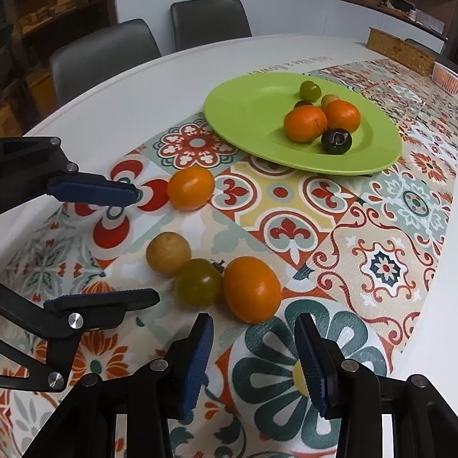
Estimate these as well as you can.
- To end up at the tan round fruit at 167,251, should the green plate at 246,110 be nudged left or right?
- left
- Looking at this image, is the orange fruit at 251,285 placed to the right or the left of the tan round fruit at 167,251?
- right
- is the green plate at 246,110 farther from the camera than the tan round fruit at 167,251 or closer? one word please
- farther
